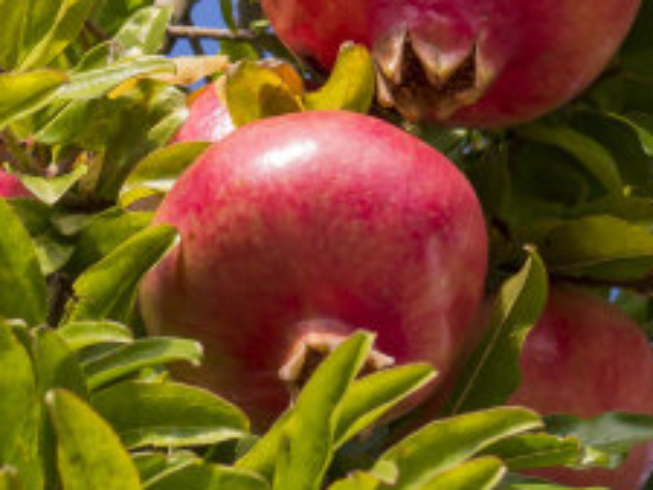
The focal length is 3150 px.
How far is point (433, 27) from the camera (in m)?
0.67
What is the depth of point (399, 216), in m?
0.64
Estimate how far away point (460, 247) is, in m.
0.66
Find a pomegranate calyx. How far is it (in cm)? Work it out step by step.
Position in the image: (428, 76)
Endpoints: (375, 71), (489, 82)
Size in pixels = sqrt((489 - 375)^2 + (82 - 71)^2) = 115 px
Physical size ≈ 2.5 cm
Depth = focal length * physical size / size in pixels = 3150 * 2.5 / 115 = 68.5 cm
